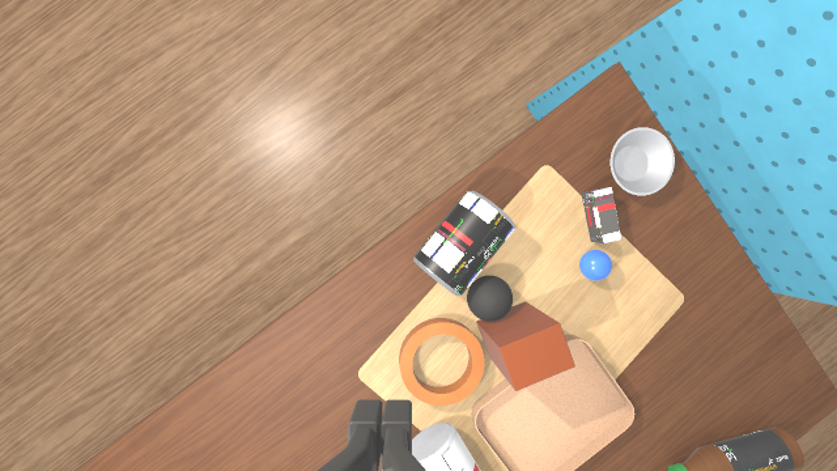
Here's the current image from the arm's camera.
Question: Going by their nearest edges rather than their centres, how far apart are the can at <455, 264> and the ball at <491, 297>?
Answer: 0.005 metres

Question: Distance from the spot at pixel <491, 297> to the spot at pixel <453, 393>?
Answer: 0.137 metres

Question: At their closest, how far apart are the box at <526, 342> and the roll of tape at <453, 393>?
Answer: 0.008 metres

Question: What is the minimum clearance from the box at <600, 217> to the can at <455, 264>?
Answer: 0.108 metres

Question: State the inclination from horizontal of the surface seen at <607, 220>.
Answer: 1°

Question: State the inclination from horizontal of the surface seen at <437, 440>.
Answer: 89°

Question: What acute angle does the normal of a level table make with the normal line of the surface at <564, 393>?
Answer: 0°

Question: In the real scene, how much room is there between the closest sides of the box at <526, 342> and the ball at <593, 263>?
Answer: 0.079 metres

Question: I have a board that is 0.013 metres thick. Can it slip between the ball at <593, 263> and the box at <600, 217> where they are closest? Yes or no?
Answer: no

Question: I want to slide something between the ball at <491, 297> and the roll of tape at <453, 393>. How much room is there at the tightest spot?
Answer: 0.020 metres

